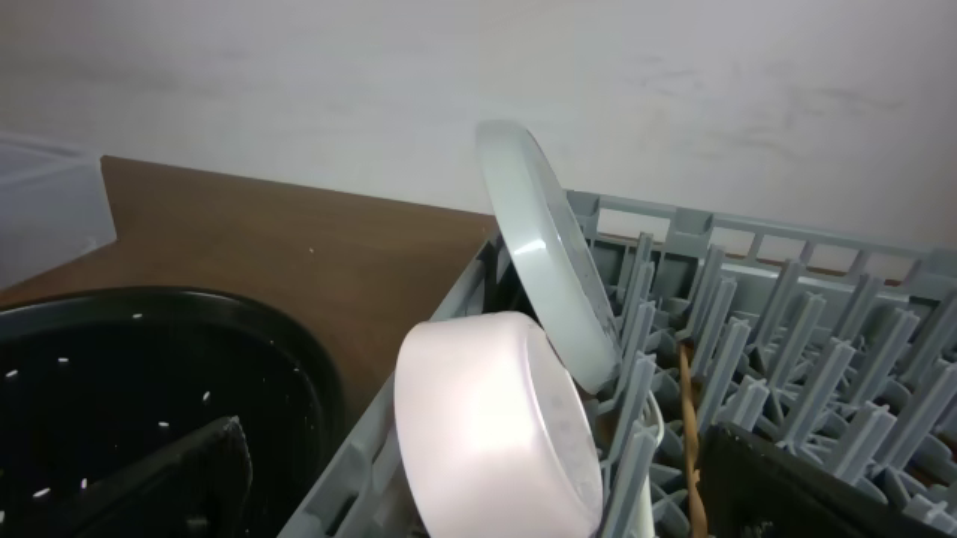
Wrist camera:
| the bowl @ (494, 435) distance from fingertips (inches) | 3.3 |
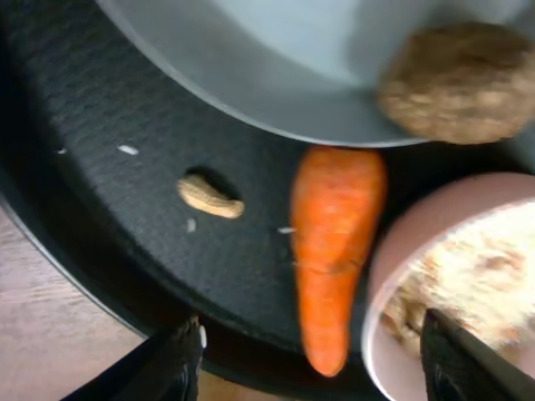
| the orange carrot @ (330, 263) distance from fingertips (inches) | 1.9 |
